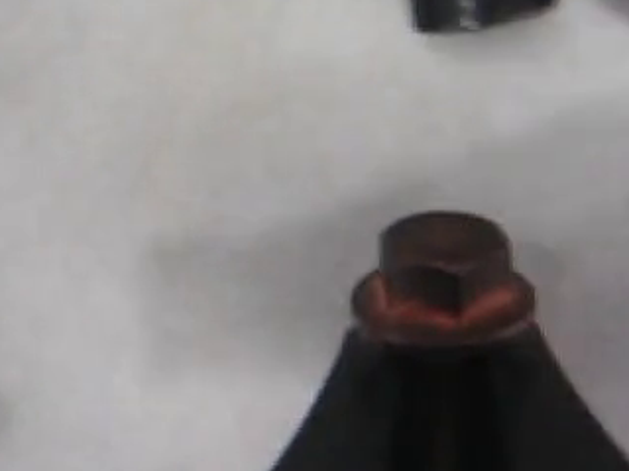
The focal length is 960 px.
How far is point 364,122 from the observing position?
0.128m

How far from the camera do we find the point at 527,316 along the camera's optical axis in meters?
0.101

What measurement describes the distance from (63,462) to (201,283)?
0.034m

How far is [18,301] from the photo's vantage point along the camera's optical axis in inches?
5.56

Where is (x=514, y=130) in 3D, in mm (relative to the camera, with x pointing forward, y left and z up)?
(126, -26, 14)

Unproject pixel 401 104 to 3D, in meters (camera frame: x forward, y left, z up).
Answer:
(0.126, -0.011, 0.017)

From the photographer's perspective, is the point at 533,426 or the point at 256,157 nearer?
the point at 533,426

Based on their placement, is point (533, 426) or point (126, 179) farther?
point (126, 179)

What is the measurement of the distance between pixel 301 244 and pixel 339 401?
42 mm

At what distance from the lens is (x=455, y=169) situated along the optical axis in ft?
0.422

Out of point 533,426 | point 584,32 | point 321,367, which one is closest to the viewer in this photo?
point 533,426

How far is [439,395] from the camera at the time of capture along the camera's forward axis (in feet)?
0.329

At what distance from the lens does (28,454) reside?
5.88 inches

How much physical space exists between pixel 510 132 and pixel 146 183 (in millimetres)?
49

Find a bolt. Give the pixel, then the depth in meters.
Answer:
[443,275], 0.097 meters

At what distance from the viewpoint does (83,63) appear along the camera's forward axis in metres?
0.128

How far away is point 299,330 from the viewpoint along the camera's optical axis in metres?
0.139

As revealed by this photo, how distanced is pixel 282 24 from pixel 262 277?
0.035 meters
